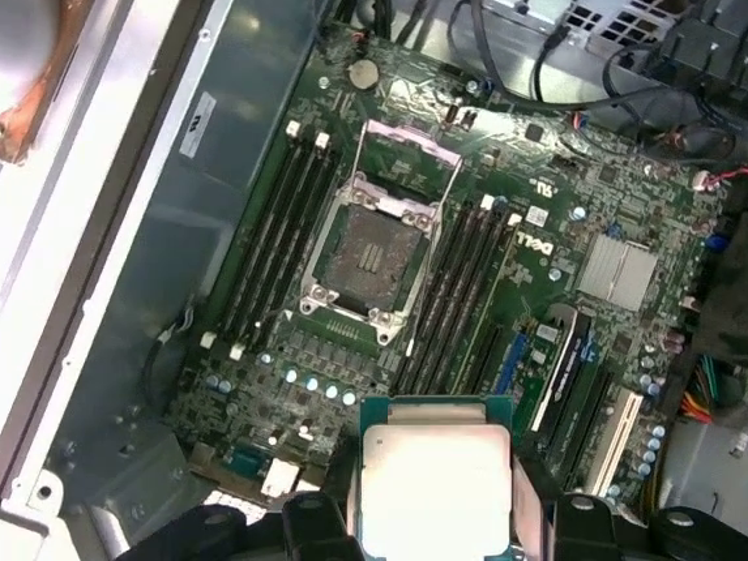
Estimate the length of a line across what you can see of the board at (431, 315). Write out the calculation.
Actual size ≈ 30.9 cm
Edge pixels: (237, 234), (655, 410)
Size in the image = √((655 - 237)² + (410 - 234)²) = 454 px
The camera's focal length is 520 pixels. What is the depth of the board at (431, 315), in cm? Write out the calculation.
Distance = focal length · actual size / size in the image = 520 · 30.9 / 454 = 35.4 cm
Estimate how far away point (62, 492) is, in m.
0.198
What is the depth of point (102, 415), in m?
0.256
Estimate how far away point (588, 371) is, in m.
0.353
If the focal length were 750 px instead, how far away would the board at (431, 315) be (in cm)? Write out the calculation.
Distance = focal length · actual size / size in the image = 750 · 30.9 / 454 = 51.0 cm
